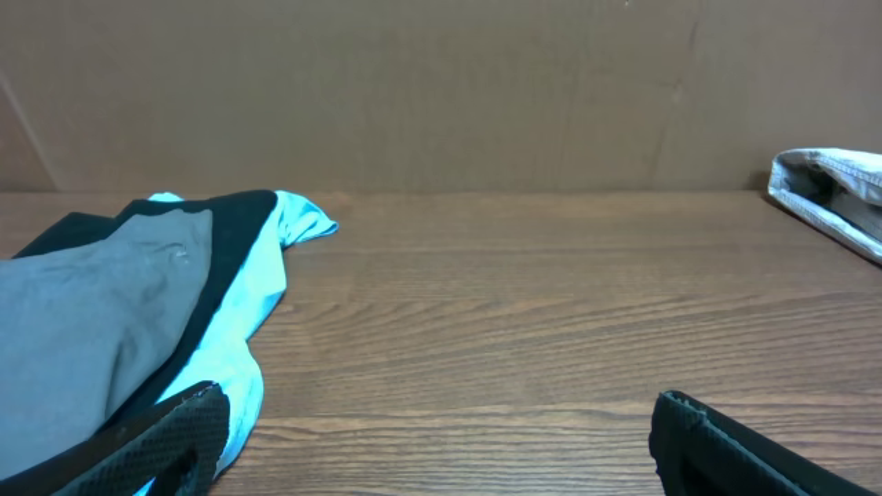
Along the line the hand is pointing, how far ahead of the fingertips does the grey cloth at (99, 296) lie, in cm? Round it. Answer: 19 cm along the approach axis.
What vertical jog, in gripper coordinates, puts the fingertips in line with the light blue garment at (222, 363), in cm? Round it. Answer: The gripper should go 14 cm down.
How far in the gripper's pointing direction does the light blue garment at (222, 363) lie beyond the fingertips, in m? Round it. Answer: Still 0.18 m.
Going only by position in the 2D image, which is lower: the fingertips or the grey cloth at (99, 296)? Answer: In the 2D image, the fingertips appear lower than the grey cloth at (99, 296).
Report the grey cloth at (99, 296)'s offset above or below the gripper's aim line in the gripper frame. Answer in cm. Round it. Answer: Move 9 cm down.
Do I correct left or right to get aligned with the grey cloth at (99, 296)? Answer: Left!
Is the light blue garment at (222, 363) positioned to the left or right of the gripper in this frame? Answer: Easy: left.
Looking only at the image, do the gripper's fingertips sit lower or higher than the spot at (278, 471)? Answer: In the image, the gripper's fingertips appear higher than the spot at (278, 471).
